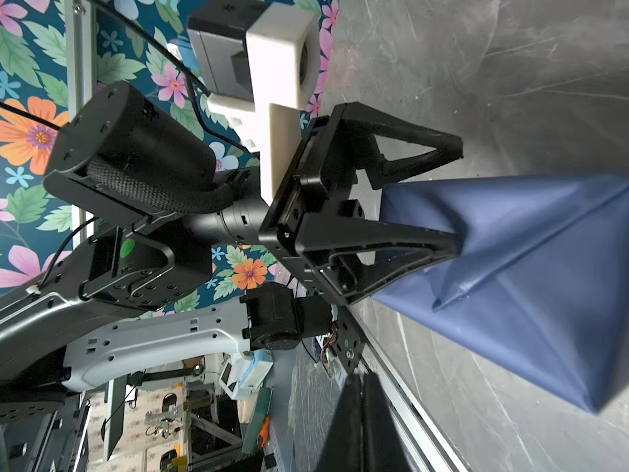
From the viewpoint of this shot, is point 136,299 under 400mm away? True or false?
True
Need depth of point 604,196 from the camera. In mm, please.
About 82mm
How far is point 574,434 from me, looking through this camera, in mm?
About 189mm
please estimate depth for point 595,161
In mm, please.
About 175mm
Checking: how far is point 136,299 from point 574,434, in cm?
About 35.8cm
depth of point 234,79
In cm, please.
About 12.6cm
